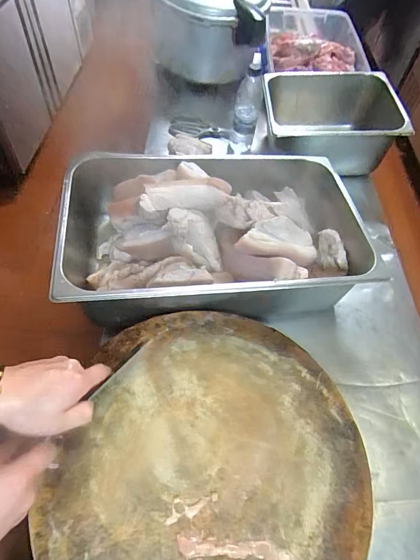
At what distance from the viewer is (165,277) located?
55.4 cm

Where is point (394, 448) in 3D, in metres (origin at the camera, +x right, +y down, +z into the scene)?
(0.286, 0.260, 0.556)

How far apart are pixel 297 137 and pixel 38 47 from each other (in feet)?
5.555

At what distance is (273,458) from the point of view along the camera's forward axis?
468 mm

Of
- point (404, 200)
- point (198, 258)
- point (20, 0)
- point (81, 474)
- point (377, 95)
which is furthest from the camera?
point (20, 0)

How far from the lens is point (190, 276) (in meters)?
0.552

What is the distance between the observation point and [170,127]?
1005 millimetres

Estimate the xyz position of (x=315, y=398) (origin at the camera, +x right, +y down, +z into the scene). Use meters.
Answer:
(0.151, 0.170, 0.516)

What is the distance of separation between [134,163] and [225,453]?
1.707ft

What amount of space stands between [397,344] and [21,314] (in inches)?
60.18

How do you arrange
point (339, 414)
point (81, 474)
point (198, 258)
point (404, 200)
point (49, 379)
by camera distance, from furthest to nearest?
point (404, 200) > point (198, 258) > point (339, 414) > point (81, 474) > point (49, 379)

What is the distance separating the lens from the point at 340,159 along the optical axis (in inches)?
35.22

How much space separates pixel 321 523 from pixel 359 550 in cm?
4.8

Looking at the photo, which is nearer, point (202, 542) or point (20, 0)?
point (202, 542)

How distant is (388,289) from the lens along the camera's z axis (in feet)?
2.449

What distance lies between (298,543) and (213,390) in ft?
0.657

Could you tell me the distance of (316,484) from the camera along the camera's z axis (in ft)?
1.487

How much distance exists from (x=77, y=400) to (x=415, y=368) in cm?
56.3

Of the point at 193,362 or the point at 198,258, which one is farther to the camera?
the point at 198,258

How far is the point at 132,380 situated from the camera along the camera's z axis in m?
0.504

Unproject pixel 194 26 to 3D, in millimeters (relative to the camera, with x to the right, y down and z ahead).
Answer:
(-44, -709, 992)

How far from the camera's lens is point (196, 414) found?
48.9cm

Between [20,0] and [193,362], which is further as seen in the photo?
[20,0]
